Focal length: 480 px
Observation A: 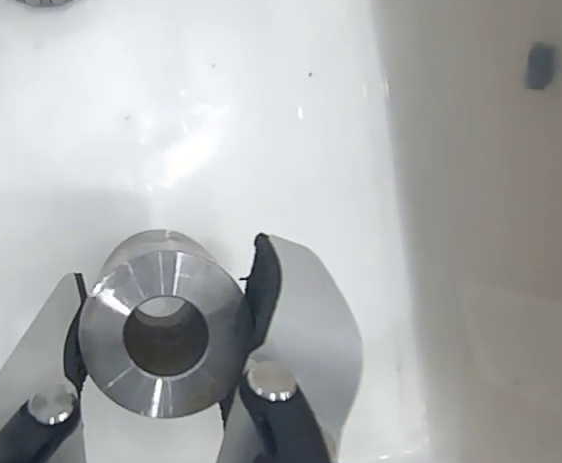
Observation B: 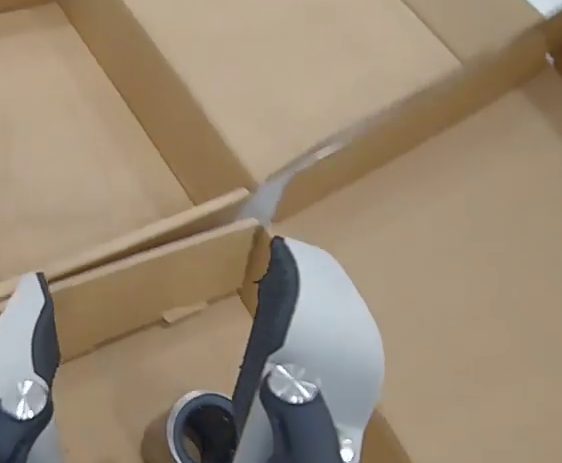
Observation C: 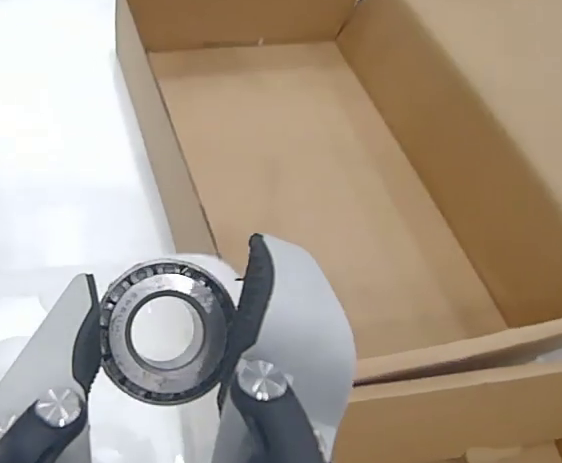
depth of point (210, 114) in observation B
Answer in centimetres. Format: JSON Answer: {"value_cm": 37.0}
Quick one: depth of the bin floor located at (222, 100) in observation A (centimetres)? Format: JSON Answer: {"value_cm": 15.2}
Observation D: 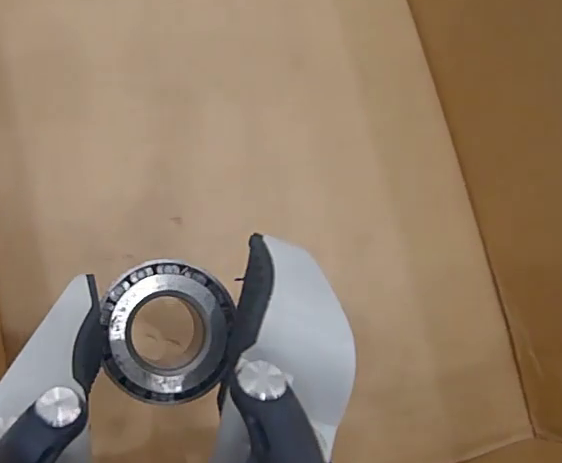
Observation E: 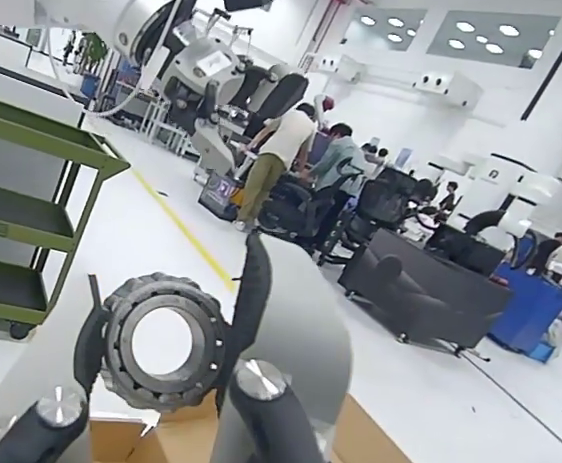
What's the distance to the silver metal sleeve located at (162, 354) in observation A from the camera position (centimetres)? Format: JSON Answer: {"value_cm": 10.4}
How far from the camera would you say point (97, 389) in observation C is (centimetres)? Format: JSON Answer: {"value_cm": 23.5}
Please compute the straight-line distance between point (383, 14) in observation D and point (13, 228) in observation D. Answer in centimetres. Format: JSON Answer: {"value_cm": 17.9}
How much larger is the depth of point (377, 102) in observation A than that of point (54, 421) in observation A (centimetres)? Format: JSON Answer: {"value_cm": 9.2}
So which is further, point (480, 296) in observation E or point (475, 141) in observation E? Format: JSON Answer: {"value": "point (475, 141) in observation E"}
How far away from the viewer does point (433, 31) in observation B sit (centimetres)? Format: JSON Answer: {"value_cm": 43.3}
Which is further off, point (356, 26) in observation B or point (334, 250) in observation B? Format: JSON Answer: {"value": "point (356, 26) in observation B"}
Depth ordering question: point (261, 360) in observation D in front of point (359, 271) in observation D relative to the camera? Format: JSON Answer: {"value": true}
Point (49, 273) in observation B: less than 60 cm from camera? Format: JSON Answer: {"value": true}
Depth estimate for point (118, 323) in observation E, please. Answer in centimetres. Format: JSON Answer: {"value_cm": 11.1}
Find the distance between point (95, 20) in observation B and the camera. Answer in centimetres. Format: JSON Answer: {"value_cm": 42.4}
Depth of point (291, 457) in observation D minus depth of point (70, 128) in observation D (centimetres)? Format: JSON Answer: {"value_cm": -10.4}
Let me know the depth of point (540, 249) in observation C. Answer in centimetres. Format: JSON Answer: {"value_cm": 32.1}
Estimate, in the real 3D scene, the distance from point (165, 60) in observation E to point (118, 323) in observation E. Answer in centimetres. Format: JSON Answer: {"value_cm": 34.4}
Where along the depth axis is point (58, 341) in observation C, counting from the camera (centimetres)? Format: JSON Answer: {"value_cm": 9.2}
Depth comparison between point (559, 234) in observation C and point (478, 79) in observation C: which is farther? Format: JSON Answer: {"value": "point (478, 79) in observation C"}
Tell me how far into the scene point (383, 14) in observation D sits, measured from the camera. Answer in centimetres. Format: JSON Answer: {"value_cm": 22.6}
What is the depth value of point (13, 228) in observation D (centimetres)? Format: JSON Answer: {"value_cm": 16.4}
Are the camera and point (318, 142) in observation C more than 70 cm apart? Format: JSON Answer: {"value": false}
